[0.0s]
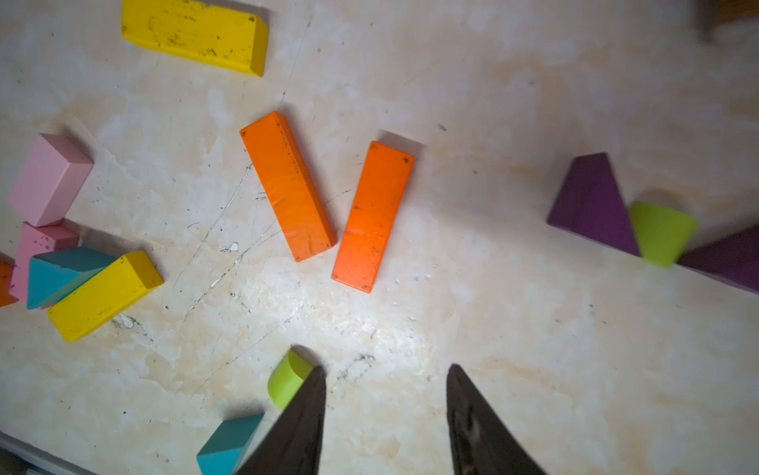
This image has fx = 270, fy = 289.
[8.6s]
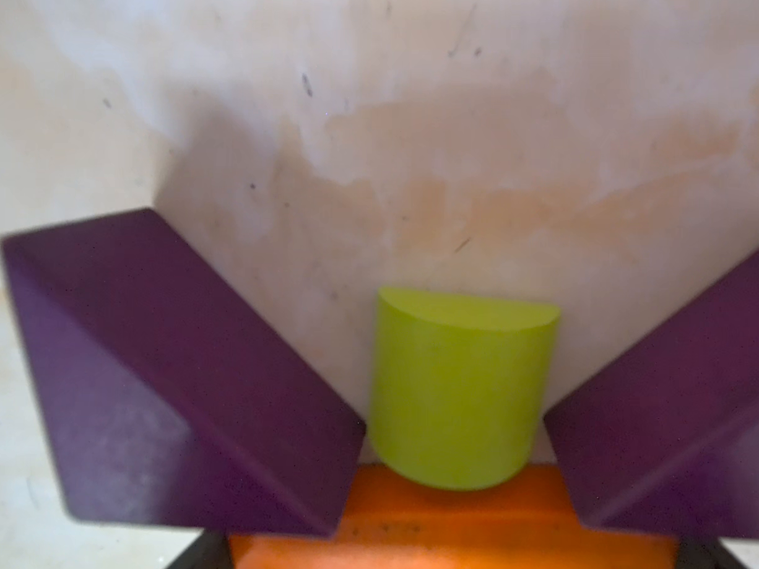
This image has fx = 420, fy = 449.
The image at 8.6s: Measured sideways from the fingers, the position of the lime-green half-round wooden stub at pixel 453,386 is 0.003 m right.
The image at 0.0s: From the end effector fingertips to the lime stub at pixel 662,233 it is 0.187 m.
